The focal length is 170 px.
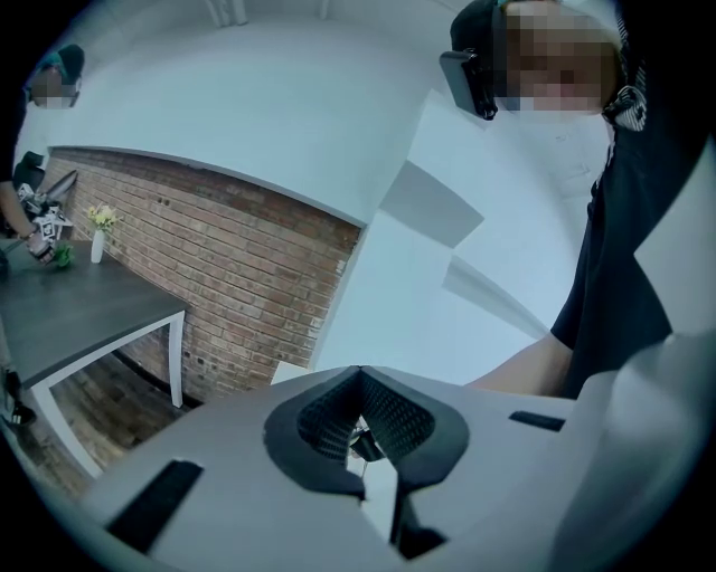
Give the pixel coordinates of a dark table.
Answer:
[79, 313]

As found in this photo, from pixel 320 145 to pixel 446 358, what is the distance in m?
1.371

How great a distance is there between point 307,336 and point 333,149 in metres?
0.868

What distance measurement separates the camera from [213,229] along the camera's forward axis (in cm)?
62.9

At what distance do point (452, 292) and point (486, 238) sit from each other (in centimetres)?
36.9

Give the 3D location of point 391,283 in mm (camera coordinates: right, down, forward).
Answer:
(127, -8, 659)

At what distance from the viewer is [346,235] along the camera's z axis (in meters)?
0.781

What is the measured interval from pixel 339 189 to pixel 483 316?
1235mm

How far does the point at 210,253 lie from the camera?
64.0 cm

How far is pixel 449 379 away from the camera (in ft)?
3.392

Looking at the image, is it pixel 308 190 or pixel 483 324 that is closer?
pixel 308 190

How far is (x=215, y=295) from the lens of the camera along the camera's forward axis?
66.6cm

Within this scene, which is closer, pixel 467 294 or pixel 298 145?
pixel 298 145

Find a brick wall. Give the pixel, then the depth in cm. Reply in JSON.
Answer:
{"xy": [246, 268], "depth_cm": 69.5}

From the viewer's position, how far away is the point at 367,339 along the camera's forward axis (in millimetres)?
665

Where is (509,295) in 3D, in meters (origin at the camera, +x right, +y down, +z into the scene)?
(1.019, 0.071, 0.920)

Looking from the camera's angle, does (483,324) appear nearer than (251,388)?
No

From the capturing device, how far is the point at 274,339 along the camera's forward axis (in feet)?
2.501

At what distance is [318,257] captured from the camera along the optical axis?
76.8 centimetres
